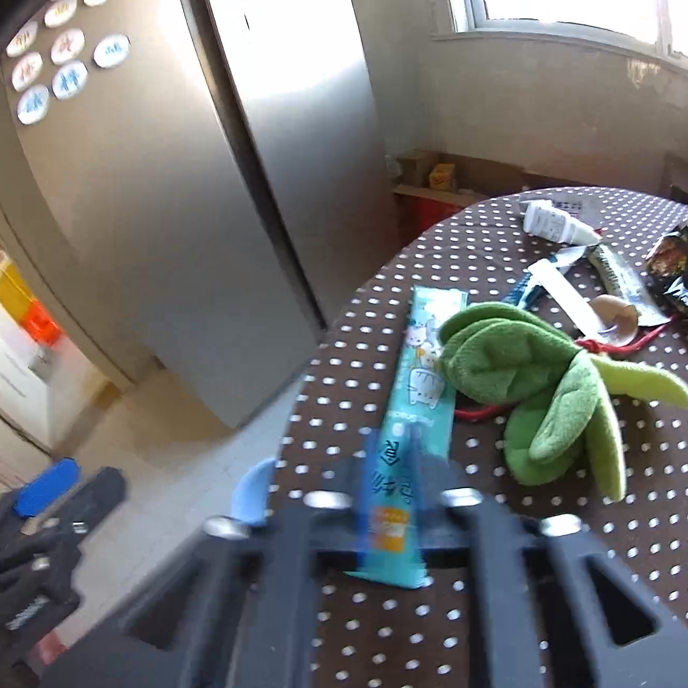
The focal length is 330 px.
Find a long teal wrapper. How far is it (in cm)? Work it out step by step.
Position in the image: (421, 405)
Endpoints: (380, 429), (450, 442)
Size in pixels = √((450 - 380)² + (442 - 429)²) = 71 px
Real size ≈ 2.8 cm
Depth = focal length × real size / size in pixels = 330 × 2.8 / 71 = 13.0 cm
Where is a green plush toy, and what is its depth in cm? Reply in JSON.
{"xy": [500, 354], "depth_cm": 12.3}
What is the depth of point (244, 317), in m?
0.810
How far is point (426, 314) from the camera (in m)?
0.164
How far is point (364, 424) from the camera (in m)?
0.139
